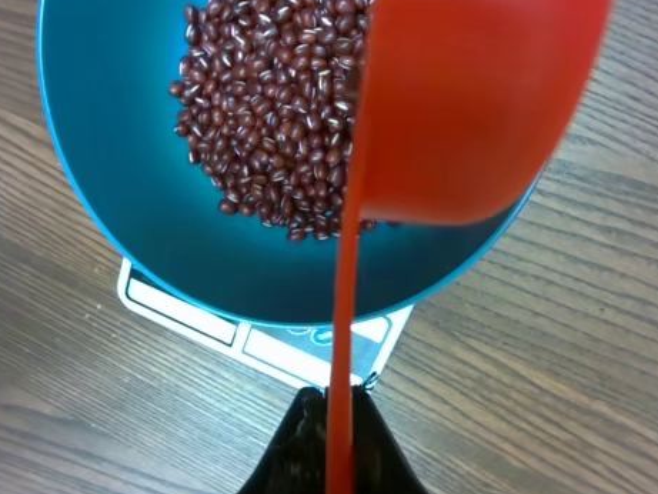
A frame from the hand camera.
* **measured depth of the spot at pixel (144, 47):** 19.0 cm
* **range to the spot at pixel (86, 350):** 29.1 cm
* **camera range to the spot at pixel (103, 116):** 17.4 cm
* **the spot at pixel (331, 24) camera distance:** 18.2 cm
